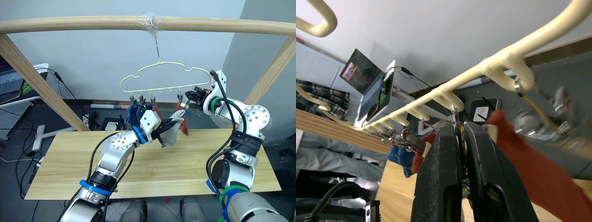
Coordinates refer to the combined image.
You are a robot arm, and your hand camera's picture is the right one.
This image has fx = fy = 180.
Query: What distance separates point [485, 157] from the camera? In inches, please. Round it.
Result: The camera is 3 inches from point [485, 157].
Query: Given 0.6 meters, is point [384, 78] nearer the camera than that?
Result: no
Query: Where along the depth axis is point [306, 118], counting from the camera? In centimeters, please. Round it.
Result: I'd estimate 44 centimeters.
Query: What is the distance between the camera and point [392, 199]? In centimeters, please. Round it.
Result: Roughly 56 centimeters from the viewpoint.
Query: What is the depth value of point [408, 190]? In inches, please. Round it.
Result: 20 inches, roughly.
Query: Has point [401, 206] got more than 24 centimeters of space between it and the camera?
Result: yes
